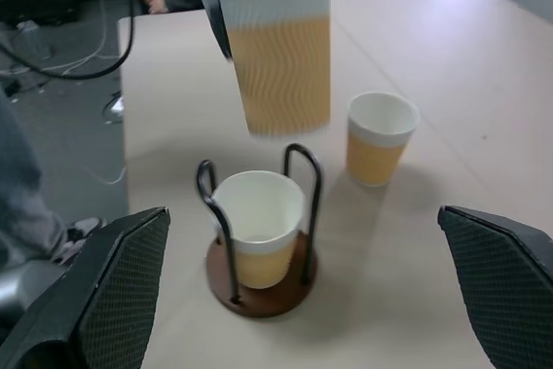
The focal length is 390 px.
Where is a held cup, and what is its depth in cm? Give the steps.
Location: (279, 54)
Edge pixels: (232, 61), (330, 47)
Size in the image = sqrt((330 - 232)^2 + (61 - 47)^2) = 99 px
True size ≈ 5.7 cm
Depth = focal length * true size / size in the image = 390 * 5.7 / 99 = 22.5 cm
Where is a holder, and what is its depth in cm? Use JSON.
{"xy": [261, 303], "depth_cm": 33.2}
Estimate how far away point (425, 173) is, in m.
0.448
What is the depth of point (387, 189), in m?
0.430
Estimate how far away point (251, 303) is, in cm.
33.2
